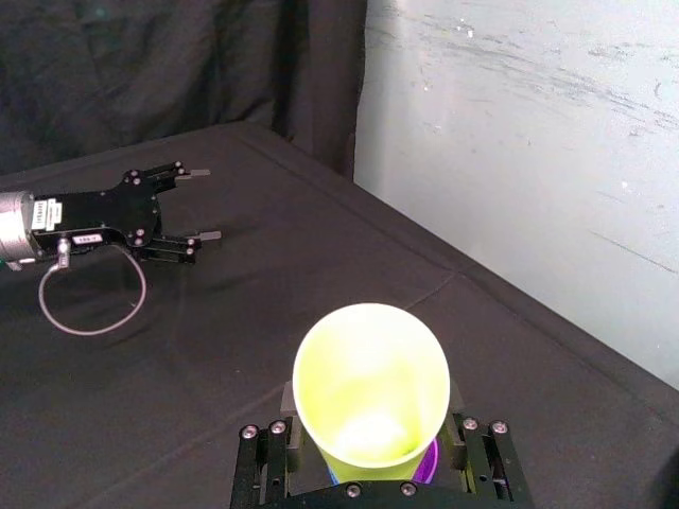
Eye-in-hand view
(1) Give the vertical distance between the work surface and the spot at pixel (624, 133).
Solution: 108 millimeters
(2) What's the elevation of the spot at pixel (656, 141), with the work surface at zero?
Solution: 111 millimeters
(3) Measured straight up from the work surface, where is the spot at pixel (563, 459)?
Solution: 0 millimeters
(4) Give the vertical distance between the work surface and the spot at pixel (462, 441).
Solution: 195 millimeters
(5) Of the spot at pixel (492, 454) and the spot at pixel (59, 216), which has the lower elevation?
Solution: the spot at pixel (59, 216)
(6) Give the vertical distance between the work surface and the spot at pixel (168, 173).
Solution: 131 millimeters
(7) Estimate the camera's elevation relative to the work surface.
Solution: 325 millimeters
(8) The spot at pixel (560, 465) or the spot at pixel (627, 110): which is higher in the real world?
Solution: the spot at pixel (627, 110)
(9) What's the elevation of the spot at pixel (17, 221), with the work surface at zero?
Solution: 136 millimeters
